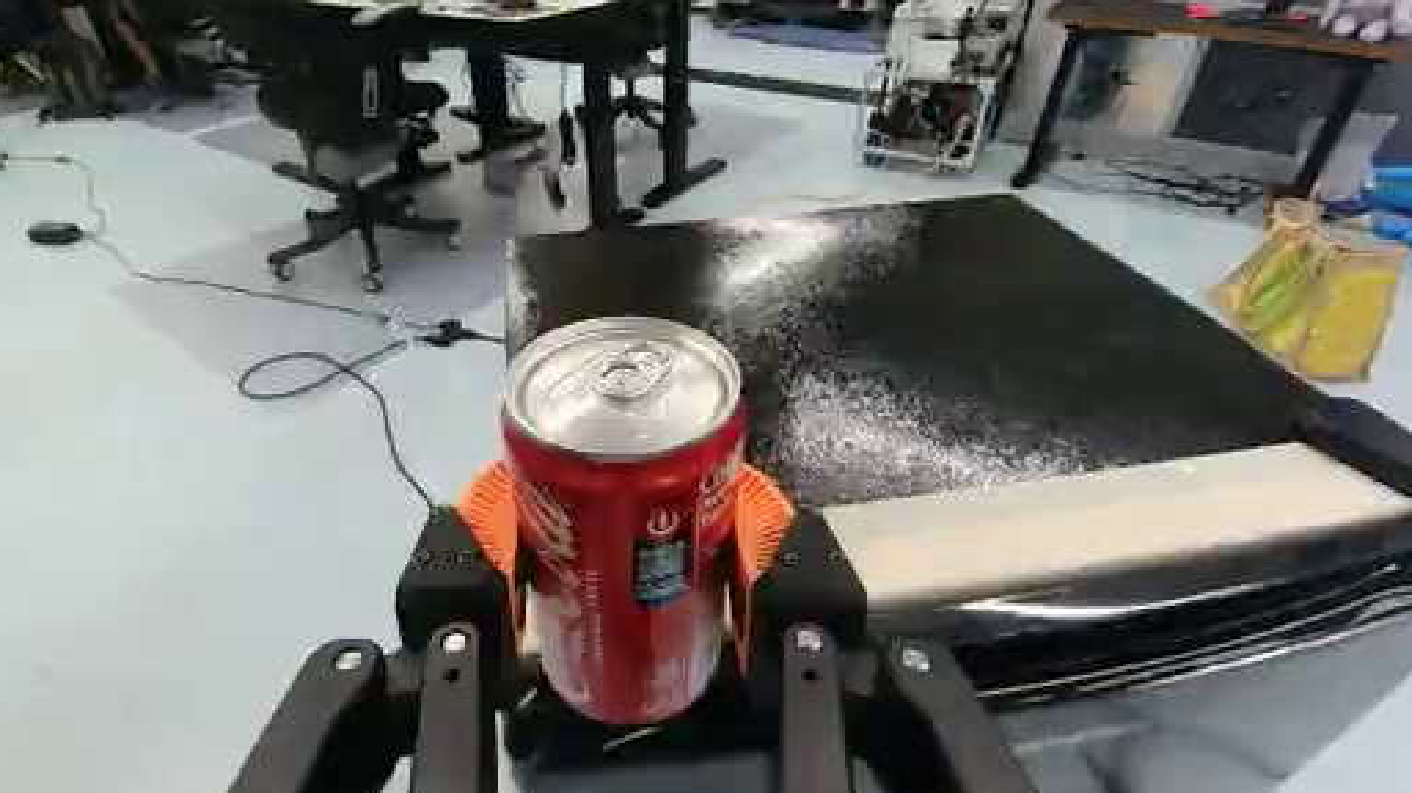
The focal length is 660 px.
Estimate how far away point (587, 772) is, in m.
0.244
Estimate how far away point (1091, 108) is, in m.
2.958
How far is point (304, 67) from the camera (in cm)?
178.7
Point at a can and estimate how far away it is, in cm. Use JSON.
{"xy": [623, 406], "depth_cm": 14.8}
